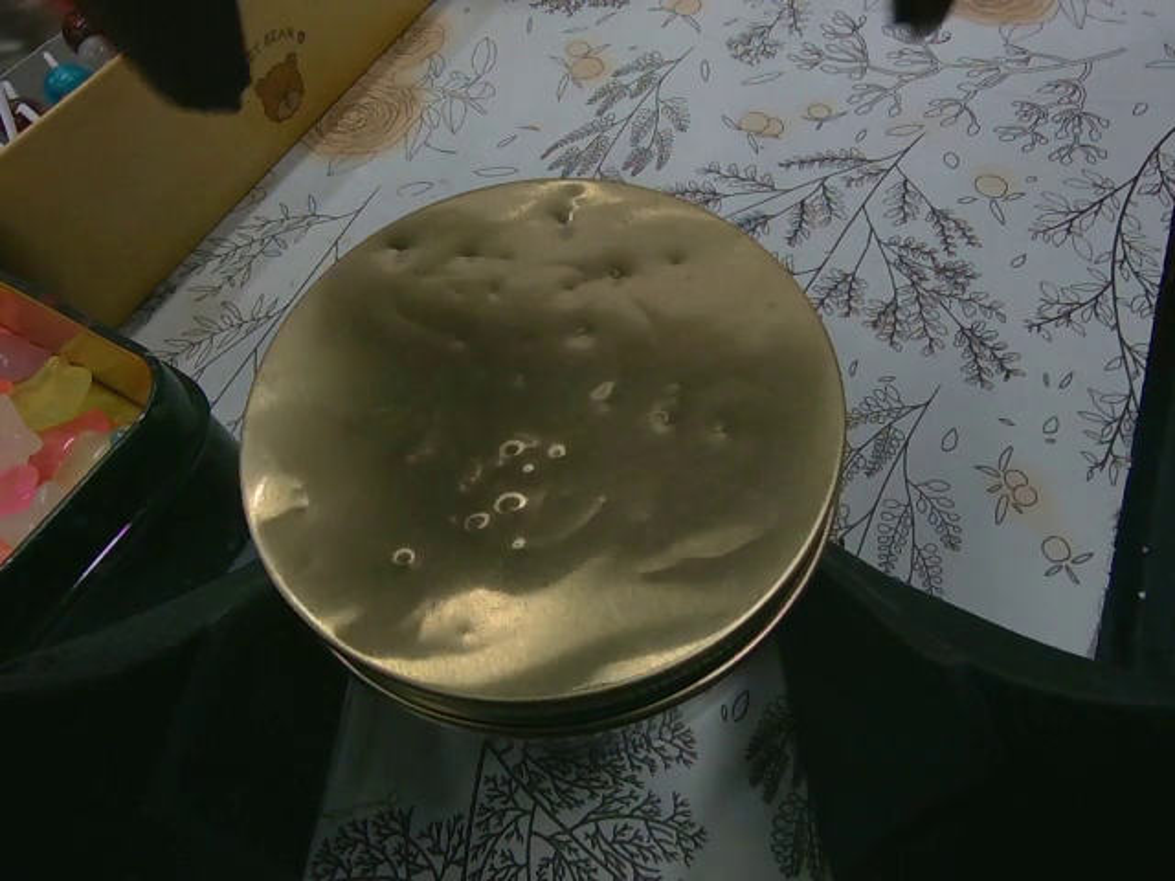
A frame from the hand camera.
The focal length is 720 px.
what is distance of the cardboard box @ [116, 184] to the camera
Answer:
18.0 centimeters.
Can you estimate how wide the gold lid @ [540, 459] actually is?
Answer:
My estimate is 7.8 centimeters.
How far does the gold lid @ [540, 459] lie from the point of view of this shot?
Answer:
It's roughly 9.0 centimeters from the lens.
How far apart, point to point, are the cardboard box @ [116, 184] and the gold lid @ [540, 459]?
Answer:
15.8 centimeters or so.
